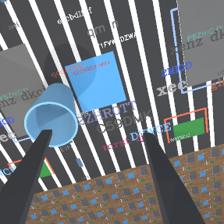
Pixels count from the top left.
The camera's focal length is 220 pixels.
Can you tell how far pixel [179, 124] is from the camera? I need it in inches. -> 17.5
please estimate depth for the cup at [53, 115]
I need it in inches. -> 14.9
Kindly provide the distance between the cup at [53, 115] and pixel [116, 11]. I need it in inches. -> 7.6
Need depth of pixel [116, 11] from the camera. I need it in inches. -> 13.1
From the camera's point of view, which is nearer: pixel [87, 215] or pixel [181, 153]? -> pixel [181, 153]
